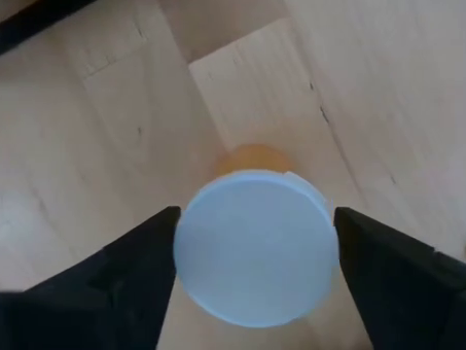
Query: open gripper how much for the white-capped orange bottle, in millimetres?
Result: 46 millimeters.
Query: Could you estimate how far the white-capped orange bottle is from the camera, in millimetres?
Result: 91 millimeters.
